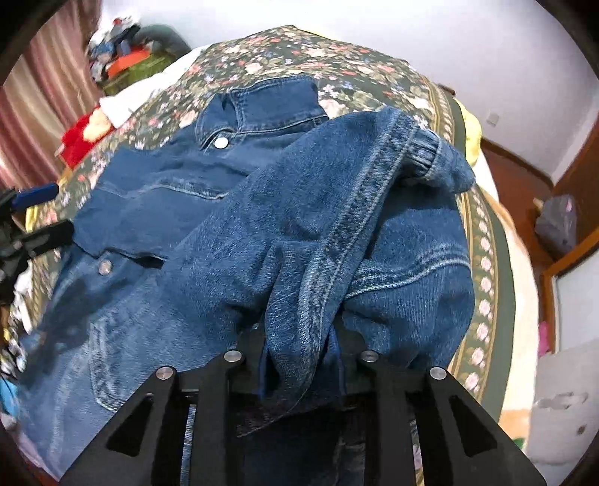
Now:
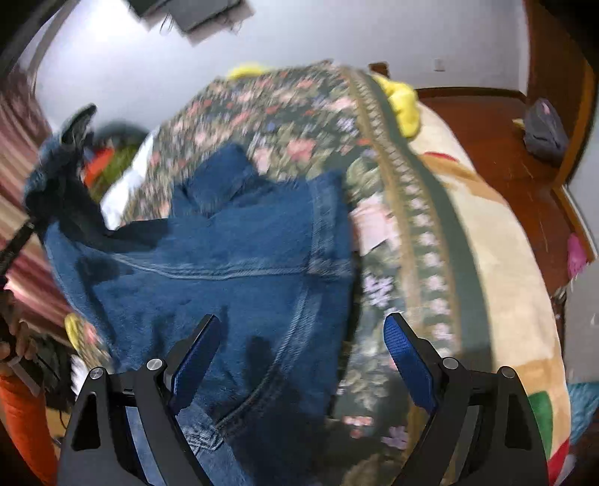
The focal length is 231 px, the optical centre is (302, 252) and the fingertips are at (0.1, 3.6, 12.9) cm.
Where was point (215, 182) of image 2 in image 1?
[272, 106]
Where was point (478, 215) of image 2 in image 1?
[518, 264]
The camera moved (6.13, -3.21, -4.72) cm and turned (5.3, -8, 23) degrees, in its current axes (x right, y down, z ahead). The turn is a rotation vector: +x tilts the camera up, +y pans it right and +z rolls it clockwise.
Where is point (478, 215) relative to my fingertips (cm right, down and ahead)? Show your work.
In image 1: (518, 264)
Lens distortion: too large to triangulate
Estimated depth ≈ 17.5 cm
Right of the camera ≈ 17.3 cm
Down from the camera ≈ -3.6 cm
From the fingertips = (right, down, depth) - fingertips = (17.3, -3.6, 17.5) - (0.1, 3.6, 12.9) = (17.2, -7.2, 4.6) cm
Between the fingers? no
